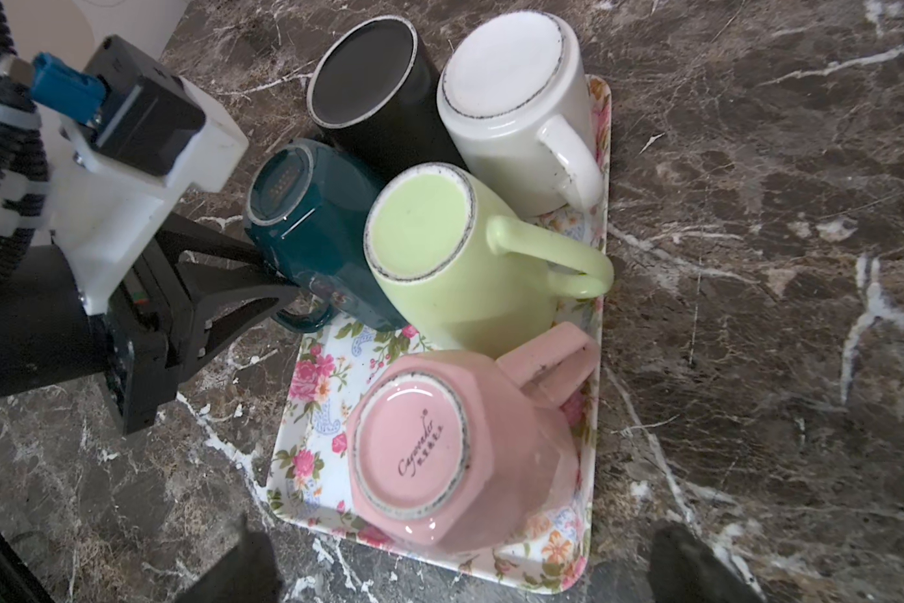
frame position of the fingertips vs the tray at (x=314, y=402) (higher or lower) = lower
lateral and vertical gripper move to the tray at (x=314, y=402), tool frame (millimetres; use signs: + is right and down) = [-111, 113]
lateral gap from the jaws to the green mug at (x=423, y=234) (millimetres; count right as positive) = -20
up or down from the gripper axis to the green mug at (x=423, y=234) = up
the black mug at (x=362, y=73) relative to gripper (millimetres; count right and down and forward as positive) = [-63, -87, 226]
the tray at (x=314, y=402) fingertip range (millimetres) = 248
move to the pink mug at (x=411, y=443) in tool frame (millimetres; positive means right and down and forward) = [-20, 24, 57]
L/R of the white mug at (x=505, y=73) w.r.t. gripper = right
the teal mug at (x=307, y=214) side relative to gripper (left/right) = left
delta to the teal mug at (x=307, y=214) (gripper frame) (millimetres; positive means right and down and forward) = [-82, -26, 156]
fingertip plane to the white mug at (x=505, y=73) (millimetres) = 198
